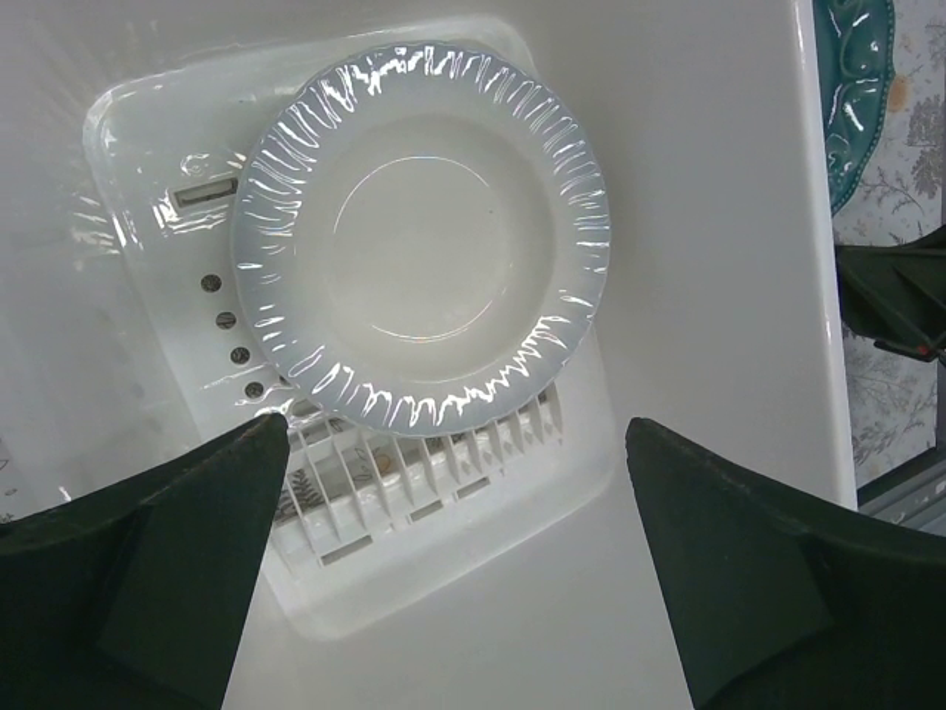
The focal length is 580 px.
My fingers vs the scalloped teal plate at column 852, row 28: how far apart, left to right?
Right 9.7 inches.

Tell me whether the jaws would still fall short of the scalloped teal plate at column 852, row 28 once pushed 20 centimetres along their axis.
Yes.

